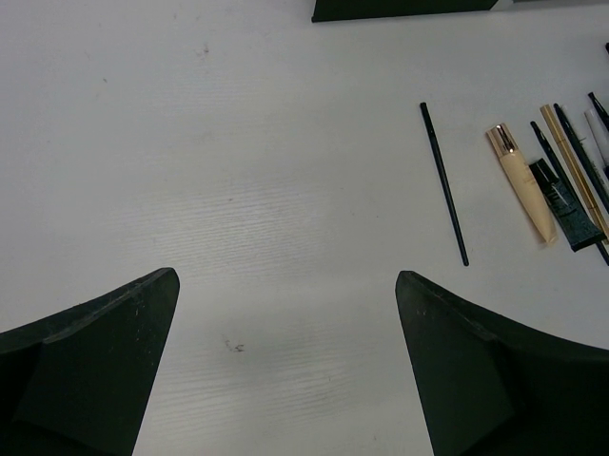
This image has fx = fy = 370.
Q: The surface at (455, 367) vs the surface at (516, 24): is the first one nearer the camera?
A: yes
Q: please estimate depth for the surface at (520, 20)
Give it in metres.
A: 0.383
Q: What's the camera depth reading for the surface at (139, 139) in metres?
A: 0.332
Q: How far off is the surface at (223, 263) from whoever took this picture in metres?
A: 0.327
